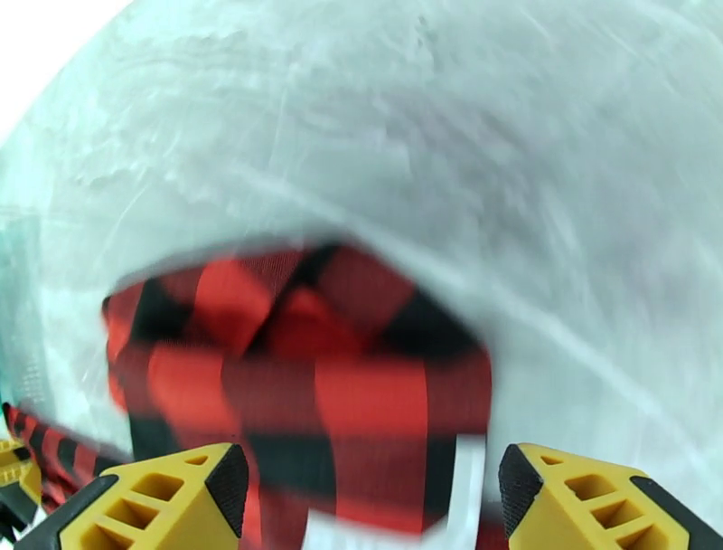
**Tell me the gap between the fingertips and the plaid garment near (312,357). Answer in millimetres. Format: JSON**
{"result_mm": 66}

